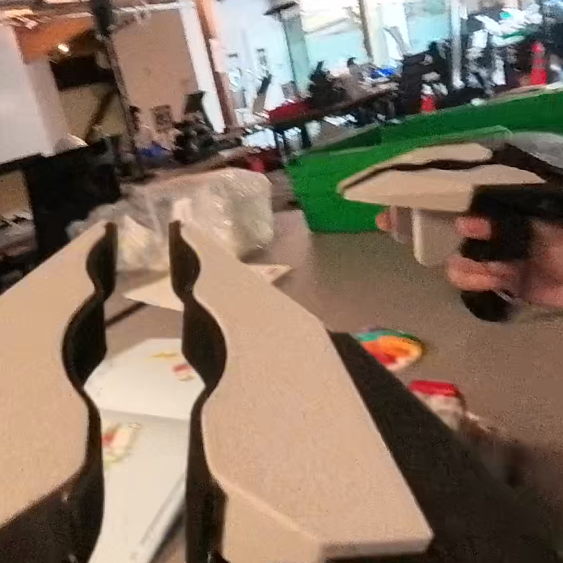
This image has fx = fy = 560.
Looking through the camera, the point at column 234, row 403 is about 83 millimetres away.
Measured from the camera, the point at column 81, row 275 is 104 millimetres away.
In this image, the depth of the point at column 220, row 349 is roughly 96 millimetres.
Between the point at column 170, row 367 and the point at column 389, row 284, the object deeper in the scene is the point at column 389, row 284.
